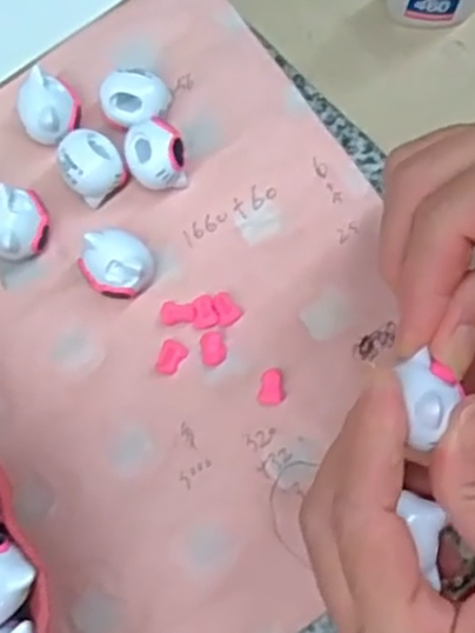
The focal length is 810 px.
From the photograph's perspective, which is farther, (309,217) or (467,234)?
(309,217)

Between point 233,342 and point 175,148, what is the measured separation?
0.074 metres

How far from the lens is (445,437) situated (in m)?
0.217

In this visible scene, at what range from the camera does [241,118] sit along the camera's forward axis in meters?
0.317

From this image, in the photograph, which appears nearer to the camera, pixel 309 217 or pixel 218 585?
pixel 218 585

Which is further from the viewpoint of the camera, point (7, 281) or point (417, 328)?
point (7, 281)

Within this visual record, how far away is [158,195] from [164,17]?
8.0 centimetres

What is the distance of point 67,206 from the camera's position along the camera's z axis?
313mm

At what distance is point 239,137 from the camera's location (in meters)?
0.315

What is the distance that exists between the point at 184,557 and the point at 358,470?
3.65 inches

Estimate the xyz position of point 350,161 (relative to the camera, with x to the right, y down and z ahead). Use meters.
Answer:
(0.044, -0.059, 0.309)

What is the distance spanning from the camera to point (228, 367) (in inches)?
11.52

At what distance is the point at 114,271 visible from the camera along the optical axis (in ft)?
0.938

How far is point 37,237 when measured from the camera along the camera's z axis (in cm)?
29.8

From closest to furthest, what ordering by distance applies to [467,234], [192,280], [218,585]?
[467,234] → [218,585] → [192,280]

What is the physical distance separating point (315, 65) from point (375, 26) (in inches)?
1.20

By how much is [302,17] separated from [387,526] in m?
0.219

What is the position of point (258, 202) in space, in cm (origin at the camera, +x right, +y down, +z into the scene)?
(0.8, -4.3, 30.8)

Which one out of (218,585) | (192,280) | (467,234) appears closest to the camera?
(467,234)

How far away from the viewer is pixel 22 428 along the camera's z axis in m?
0.289

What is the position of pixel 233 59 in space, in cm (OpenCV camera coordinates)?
(-0.2, -10.4, 32.4)

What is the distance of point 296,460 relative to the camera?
0.284 m
